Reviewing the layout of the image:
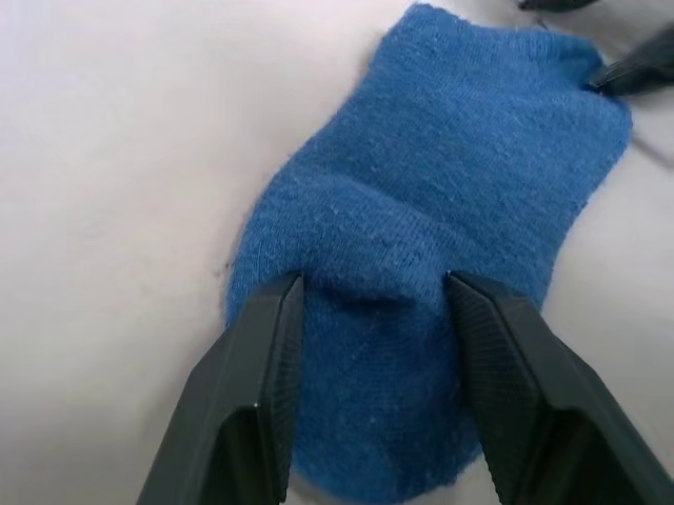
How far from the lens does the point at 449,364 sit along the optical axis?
9.0cm

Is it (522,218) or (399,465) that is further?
(522,218)

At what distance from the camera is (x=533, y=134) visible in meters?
0.13

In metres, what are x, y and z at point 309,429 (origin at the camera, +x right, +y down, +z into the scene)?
(-0.006, 0.037, 0.087)

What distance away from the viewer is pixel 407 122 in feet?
0.41

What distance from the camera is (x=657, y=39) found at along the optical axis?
0.14 m

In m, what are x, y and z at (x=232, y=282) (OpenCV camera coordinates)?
(-0.024, 0.006, 0.098)

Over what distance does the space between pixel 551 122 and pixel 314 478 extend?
0.13m

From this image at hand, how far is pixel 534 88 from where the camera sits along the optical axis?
0.476 ft

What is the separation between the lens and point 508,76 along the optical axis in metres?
0.14

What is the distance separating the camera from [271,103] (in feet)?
0.40

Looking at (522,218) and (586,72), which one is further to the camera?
(586,72)

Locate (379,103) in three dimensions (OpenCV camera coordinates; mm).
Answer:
(14, -48, 131)

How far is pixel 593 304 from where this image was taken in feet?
0.33

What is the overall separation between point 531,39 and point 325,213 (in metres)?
0.11

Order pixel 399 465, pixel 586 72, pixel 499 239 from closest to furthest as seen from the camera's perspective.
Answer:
pixel 399 465, pixel 499 239, pixel 586 72

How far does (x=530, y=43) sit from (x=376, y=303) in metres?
0.12

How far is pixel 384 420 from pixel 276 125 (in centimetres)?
8.1

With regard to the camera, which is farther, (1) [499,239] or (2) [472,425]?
(1) [499,239]

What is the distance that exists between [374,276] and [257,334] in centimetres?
3.3

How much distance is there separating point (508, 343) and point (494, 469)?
0.075ft

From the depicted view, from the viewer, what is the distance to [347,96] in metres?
0.12

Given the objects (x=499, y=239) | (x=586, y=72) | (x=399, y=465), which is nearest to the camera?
(x=399, y=465)
